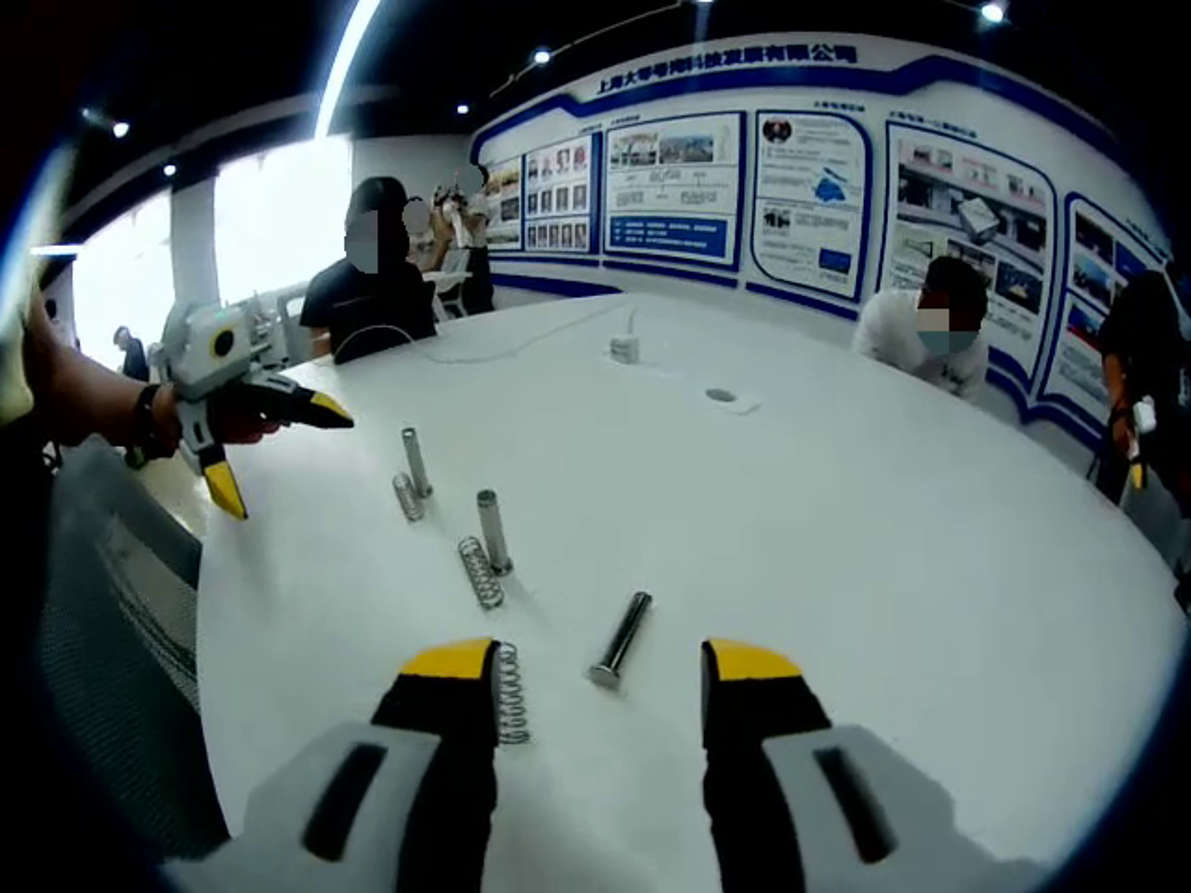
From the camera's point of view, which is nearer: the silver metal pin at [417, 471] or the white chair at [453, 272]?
silver metal pin

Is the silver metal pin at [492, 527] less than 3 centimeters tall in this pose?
No

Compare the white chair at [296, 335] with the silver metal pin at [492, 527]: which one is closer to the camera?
silver metal pin

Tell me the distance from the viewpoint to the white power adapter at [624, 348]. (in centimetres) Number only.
55.7

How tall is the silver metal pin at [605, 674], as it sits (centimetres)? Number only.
1.6

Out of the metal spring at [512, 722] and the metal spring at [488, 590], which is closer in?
metal spring at [512, 722]

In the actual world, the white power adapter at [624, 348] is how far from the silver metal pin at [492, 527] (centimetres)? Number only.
40.7

